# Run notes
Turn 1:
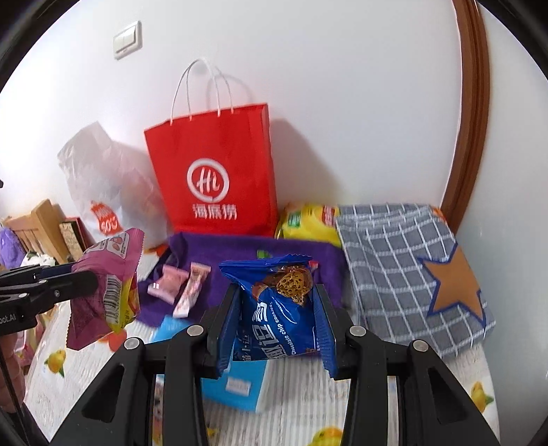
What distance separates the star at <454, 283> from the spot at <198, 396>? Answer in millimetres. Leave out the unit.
416

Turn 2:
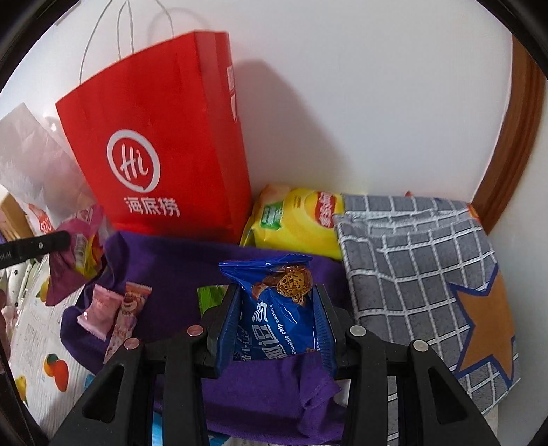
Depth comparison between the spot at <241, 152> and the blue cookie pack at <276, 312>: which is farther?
spot at <241, 152>

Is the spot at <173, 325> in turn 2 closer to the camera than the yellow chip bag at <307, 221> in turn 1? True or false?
true

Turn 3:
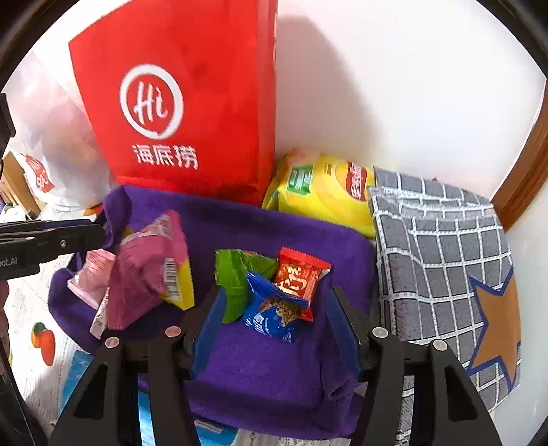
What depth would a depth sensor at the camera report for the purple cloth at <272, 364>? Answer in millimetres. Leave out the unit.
158

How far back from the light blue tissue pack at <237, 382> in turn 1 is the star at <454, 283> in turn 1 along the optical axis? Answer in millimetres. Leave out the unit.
95

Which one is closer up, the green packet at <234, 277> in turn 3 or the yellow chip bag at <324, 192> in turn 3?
green packet

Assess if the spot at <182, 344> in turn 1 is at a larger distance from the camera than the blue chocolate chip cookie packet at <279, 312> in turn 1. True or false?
false

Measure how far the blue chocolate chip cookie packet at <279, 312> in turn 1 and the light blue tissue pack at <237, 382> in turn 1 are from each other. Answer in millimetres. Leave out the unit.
148

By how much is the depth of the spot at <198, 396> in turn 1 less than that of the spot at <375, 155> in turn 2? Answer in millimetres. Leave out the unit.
241

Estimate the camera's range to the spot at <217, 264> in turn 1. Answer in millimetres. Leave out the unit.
404

